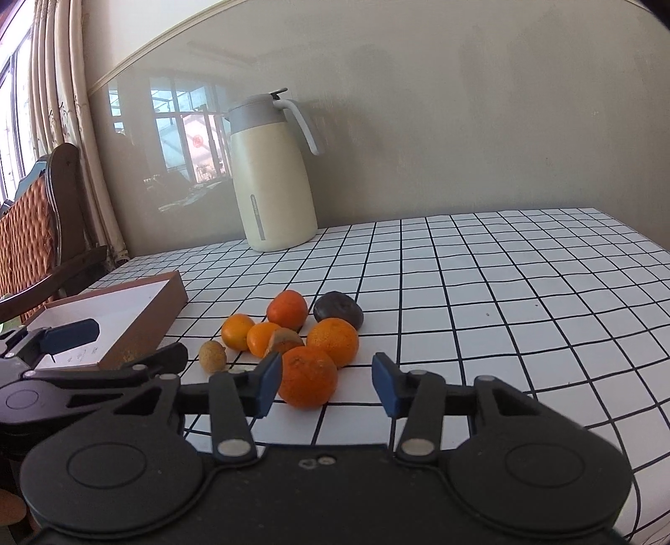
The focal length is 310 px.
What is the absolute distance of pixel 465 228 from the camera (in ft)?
1.53

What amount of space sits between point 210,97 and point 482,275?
0.64 meters

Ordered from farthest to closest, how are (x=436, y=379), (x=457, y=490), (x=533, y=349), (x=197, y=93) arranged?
(x=197, y=93)
(x=533, y=349)
(x=436, y=379)
(x=457, y=490)

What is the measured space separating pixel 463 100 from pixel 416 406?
58.3cm

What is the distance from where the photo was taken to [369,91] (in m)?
0.50

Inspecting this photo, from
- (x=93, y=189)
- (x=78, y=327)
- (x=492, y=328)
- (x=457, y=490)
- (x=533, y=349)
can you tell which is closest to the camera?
(x=457, y=490)

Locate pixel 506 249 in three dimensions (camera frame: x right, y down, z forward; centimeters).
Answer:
(23.7, -4.9, 36.8)

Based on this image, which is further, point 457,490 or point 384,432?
point 384,432

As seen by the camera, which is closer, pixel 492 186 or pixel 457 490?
pixel 457 490

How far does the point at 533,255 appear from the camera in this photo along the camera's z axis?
0.34 meters

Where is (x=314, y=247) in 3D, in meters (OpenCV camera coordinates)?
(-0.024, -0.064, 0.514)

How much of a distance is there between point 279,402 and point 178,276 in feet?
0.86

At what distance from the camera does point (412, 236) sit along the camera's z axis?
1.553 ft

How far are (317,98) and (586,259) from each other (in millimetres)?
529

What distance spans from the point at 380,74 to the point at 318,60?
0.12m

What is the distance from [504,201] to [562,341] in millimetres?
420

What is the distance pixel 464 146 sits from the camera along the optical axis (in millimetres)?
502

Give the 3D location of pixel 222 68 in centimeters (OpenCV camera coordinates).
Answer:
(-22.8, -46.7, 52.7)

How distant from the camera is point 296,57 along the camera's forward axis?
492mm

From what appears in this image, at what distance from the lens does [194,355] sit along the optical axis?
28.5 centimetres

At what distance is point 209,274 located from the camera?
1.634 feet

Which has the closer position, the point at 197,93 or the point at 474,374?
the point at 474,374

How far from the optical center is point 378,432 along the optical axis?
17.1 cm
